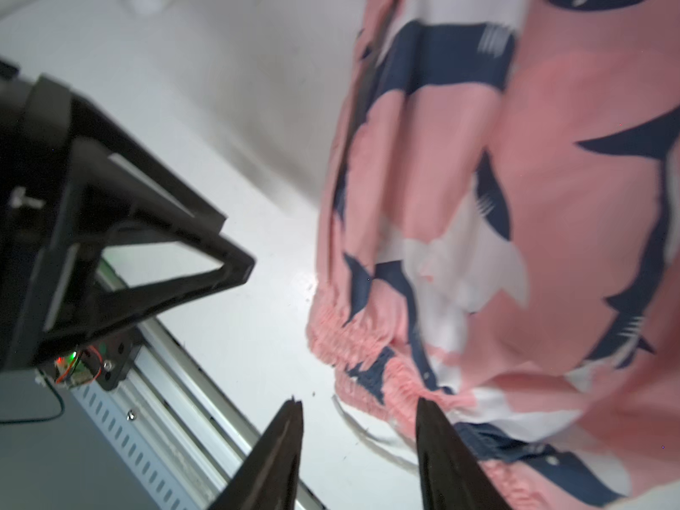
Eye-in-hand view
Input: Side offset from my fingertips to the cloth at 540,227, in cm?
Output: 9.1 centimetres to the right.
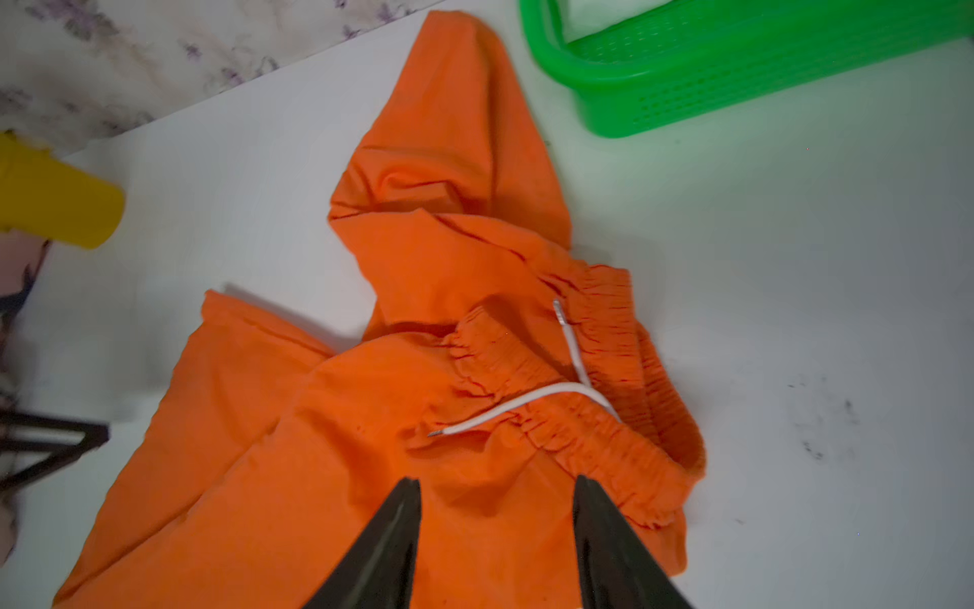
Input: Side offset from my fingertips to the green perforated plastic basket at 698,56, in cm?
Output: 11.8 centimetres to the right.
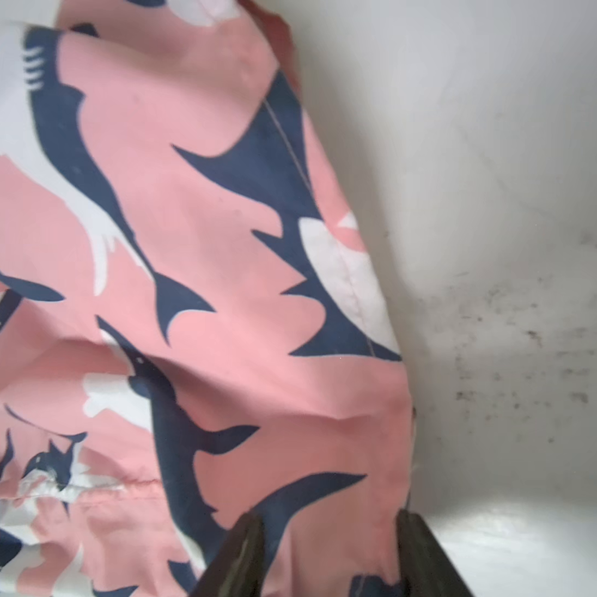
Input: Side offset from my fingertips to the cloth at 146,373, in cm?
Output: 7.1 centimetres to the left.
